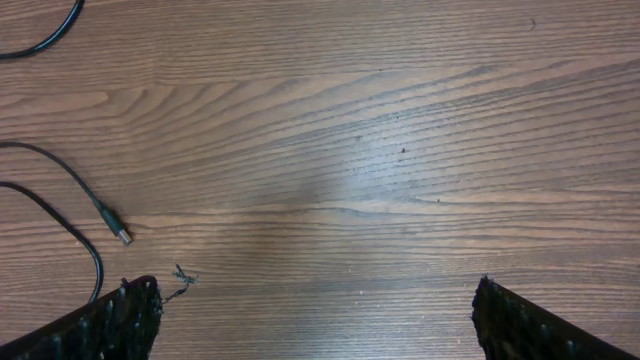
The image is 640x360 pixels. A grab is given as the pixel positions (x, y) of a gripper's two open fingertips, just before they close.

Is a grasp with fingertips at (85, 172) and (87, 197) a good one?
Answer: No

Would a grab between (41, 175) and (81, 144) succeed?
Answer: No

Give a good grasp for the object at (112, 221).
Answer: [[89, 210], [111, 191]]

